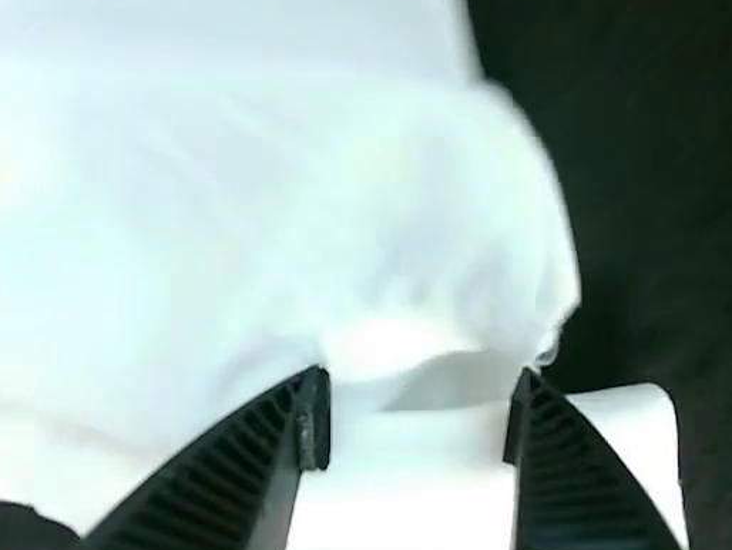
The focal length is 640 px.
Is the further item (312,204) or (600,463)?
(312,204)

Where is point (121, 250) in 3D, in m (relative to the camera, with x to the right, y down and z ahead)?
(-0.053, -0.005, 0.140)

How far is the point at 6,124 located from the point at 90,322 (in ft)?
0.14

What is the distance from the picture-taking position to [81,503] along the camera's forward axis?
0.15 metres

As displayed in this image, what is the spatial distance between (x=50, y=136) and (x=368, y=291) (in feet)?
0.24

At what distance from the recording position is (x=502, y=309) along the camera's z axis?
13.9cm

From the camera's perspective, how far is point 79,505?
15.4cm

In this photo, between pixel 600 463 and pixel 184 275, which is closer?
pixel 600 463

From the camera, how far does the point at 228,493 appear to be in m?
0.10

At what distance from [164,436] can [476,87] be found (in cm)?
10.4

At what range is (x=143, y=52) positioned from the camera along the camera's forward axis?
0.439 ft

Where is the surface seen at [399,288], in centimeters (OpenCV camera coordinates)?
(0.7, 0.3, 14.0)

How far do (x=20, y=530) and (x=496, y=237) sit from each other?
13.6 cm

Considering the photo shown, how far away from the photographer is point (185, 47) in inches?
5.27

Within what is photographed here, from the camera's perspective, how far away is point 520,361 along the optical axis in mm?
142

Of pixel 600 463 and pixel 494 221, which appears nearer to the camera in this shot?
pixel 600 463

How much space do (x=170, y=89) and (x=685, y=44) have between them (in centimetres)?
10.5

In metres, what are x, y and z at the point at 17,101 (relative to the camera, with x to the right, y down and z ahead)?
(-0.070, -0.035, 0.132)

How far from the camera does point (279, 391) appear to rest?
125 mm

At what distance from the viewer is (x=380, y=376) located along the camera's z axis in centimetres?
14.3
